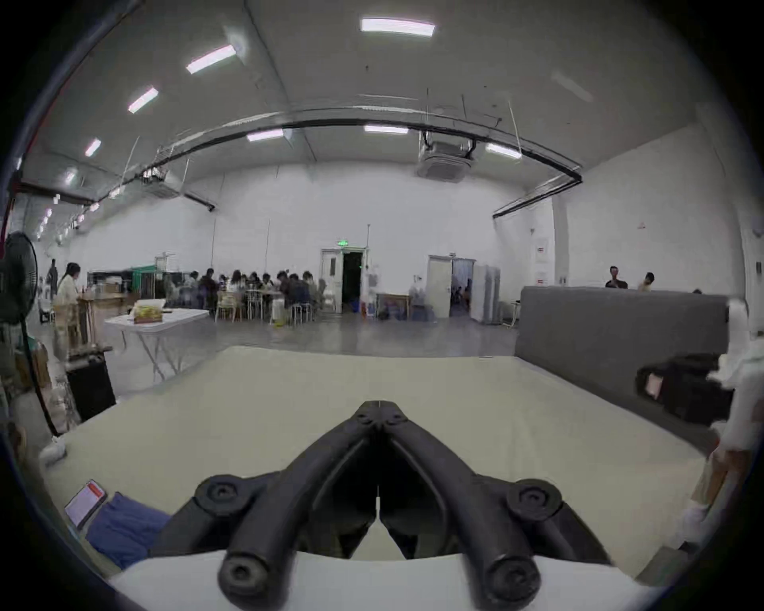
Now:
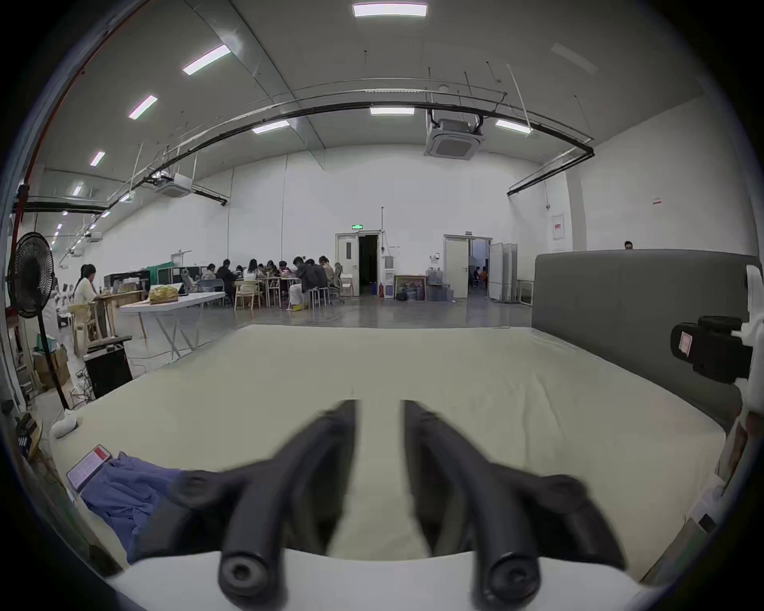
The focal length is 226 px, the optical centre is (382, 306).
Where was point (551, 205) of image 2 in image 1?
[536, 228]
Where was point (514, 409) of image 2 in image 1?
[500, 448]
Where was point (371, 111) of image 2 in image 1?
[366, 128]
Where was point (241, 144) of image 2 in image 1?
[234, 150]
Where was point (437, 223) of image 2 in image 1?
[422, 243]
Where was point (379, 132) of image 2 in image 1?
[371, 149]
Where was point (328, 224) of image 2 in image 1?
[313, 239]
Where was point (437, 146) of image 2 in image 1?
[427, 168]
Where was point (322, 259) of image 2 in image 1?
[306, 274]
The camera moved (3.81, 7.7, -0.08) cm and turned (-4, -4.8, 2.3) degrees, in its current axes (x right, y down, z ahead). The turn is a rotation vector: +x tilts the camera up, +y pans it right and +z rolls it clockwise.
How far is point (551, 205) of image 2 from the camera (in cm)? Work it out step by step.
Match in image 1: (536, 228)
Lens distortion: too large to triangulate
Depth ≈ 646.3 cm
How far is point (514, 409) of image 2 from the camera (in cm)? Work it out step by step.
Match in image 1: (500, 448)
Lens distortion: too large to triangulate
Depth ≈ 50.2 cm
